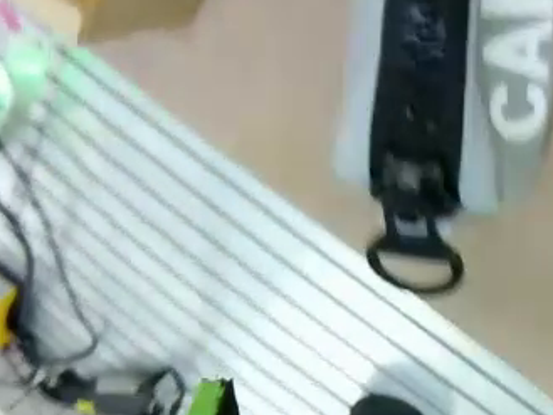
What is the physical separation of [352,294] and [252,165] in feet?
0.694

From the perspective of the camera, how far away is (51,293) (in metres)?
0.689

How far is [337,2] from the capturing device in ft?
0.924

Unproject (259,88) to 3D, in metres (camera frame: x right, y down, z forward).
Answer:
(-0.010, -0.062, 0.317)

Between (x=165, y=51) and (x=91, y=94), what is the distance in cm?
25.3

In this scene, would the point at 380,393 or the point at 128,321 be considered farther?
the point at 128,321

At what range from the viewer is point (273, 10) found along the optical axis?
29.8 cm

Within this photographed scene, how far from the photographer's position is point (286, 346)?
0.558m

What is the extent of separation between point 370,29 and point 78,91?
0.436 m

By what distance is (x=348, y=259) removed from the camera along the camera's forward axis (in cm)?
49.7

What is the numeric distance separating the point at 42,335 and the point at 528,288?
0.623 metres

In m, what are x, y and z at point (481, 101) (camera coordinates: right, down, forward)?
(0.066, -0.035, 0.190)

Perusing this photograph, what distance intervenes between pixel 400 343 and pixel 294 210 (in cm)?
14.4

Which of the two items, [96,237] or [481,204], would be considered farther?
[96,237]

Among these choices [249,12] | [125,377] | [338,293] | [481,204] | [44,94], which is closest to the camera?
[481,204]

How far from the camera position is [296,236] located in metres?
0.511

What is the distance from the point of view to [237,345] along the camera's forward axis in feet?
1.914

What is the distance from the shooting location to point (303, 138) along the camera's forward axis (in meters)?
0.315

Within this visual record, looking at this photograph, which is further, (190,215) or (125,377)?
(125,377)

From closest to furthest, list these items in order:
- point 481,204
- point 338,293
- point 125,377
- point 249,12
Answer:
point 481,204, point 249,12, point 338,293, point 125,377

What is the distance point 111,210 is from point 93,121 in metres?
0.090

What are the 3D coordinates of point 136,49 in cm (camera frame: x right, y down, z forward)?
(-8.3, -9.1, 34.3)

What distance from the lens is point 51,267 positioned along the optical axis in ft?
2.208
